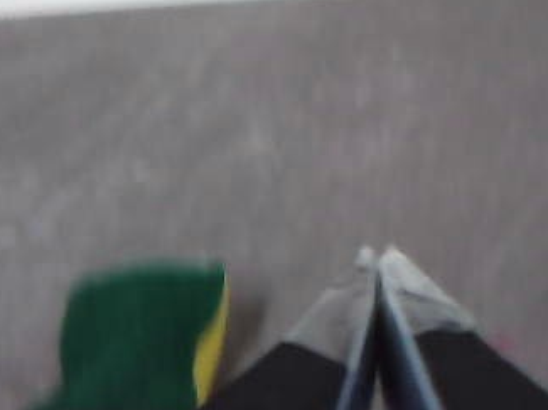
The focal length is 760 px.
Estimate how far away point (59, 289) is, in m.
0.383
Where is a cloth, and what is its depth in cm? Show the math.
Position in the image: (144, 334)
Edges: (59, 338), (226, 338)
Size in pixels = 226 - 59 = 167 px
Physical size ≈ 6.6 cm
Distance from the camera = focal length × physical size / size in pixels = 760 × 6.6 / 167 = 30.0 cm
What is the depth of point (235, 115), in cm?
53.8
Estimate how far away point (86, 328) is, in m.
0.301
